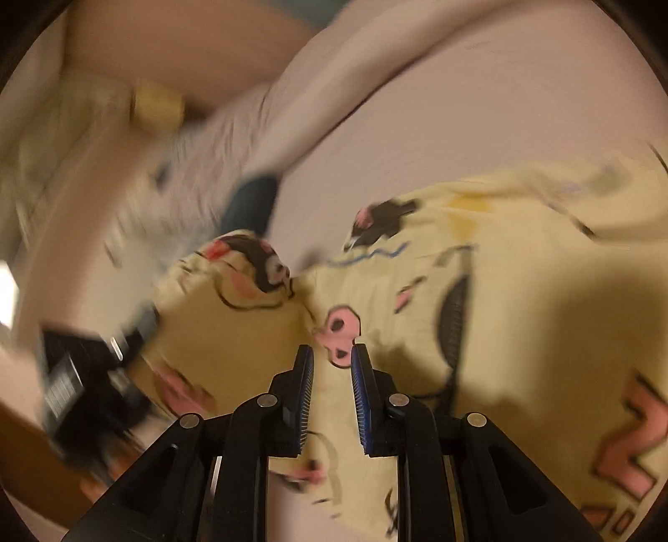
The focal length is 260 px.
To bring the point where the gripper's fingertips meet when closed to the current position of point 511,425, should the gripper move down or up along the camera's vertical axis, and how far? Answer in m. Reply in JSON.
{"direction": "down", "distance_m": 0.024}

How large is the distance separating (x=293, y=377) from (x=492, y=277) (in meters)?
0.104

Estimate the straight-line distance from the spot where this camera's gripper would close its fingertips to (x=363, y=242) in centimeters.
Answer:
9.7

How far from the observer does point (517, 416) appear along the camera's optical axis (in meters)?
0.081

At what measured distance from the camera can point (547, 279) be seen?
0.091m

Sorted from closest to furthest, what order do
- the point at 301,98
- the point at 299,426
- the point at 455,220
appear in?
the point at 299,426 → the point at 455,220 → the point at 301,98

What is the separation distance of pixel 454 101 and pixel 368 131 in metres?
0.138

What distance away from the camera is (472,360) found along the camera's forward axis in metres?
0.108

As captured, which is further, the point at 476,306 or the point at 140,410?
the point at 140,410

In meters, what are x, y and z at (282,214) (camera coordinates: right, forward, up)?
(-0.092, 0.465, 0.132)

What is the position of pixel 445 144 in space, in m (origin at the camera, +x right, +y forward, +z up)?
(0.091, 0.174, 0.114)

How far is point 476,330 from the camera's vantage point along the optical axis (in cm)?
11.2

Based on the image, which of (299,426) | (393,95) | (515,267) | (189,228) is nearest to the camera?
(299,426)

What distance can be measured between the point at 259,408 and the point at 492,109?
24.0 centimetres

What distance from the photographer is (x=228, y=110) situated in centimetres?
95.7

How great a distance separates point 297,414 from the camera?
0.241 ft

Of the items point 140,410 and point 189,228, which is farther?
point 189,228

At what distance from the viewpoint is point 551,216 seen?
0.316 feet

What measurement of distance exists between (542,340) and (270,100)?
1188 millimetres

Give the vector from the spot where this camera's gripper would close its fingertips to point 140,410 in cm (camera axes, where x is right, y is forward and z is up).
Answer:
(-17.1, 3.5, -7.4)

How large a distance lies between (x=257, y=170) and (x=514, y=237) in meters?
0.589

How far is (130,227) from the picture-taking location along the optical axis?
101.8cm

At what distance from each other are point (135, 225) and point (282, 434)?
1415 mm

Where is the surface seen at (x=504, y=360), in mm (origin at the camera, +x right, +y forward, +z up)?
(78, 97, -34)

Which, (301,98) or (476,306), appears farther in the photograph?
(301,98)

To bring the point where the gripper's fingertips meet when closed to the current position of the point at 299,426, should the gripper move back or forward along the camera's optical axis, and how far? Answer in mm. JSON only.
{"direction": "back", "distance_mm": 58}

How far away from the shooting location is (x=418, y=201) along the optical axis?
0.544 feet
